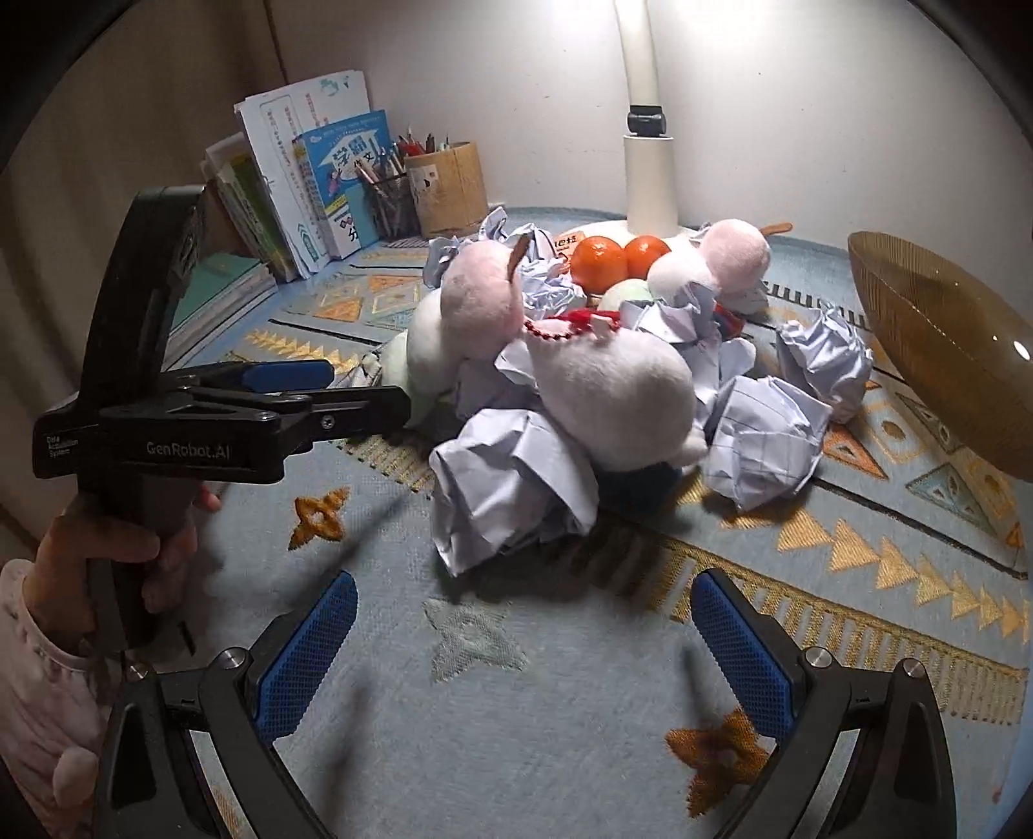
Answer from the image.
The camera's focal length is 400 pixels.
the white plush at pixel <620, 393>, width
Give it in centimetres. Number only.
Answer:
4.6
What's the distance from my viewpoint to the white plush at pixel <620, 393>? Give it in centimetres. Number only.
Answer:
10.7
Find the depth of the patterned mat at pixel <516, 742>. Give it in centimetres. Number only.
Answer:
10.0
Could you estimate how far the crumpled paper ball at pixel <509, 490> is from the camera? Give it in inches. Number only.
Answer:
4.8
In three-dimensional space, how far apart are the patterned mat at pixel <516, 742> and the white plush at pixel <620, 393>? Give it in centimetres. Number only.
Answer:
11.1
